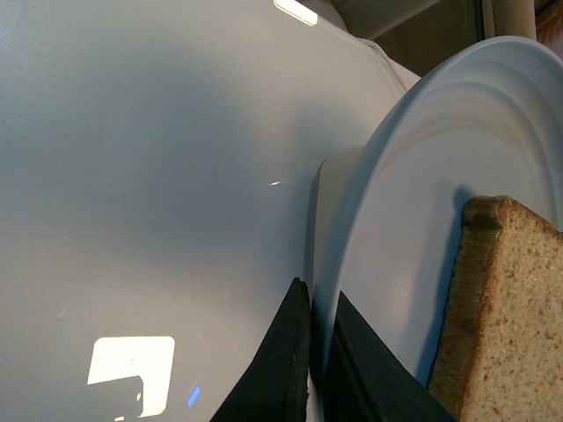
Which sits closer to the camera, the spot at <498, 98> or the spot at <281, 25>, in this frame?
the spot at <498, 98>
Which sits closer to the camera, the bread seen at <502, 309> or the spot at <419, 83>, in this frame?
the spot at <419, 83>
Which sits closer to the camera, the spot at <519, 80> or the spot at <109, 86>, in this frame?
the spot at <519, 80>
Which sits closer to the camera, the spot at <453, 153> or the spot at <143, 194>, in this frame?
the spot at <453, 153>
